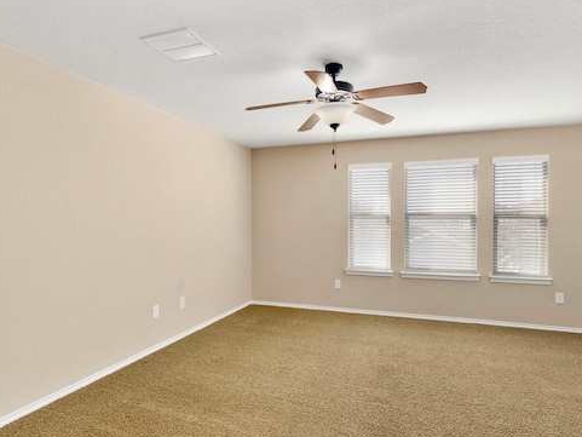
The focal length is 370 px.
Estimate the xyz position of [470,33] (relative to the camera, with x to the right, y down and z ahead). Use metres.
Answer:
(1.08, -1.12, 2.25)

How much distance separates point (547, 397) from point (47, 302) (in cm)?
380

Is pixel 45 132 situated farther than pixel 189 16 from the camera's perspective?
Yes

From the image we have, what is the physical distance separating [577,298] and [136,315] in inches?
195

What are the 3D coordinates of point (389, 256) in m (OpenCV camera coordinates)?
(1.38, 0.53, 5.18)

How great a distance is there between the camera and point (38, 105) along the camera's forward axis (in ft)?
9.00

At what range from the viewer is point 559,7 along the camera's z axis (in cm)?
196

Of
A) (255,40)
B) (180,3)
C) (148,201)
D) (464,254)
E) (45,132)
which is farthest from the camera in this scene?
(464,254)

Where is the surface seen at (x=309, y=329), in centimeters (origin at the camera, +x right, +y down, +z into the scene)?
(23, 135, 450)

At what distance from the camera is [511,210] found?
461cm

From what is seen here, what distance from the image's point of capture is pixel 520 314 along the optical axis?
4556 millimetres

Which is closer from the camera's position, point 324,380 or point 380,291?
point 324,380

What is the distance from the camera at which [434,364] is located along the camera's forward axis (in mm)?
3403

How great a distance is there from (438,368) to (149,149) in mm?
3467

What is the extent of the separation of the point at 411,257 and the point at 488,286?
3.27 ft

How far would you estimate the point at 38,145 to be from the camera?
2.75 metres

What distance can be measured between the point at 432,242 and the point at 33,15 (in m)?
4.62

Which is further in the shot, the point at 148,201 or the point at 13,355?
the point at 148,201

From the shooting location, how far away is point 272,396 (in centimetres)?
282

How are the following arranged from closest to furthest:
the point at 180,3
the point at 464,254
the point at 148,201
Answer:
1. the point at 180,3
2. the point at 148,201
3. the point at 464,254

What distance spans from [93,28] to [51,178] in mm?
1184

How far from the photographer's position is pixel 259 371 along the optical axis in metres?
3.29

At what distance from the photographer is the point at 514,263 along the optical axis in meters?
4.60
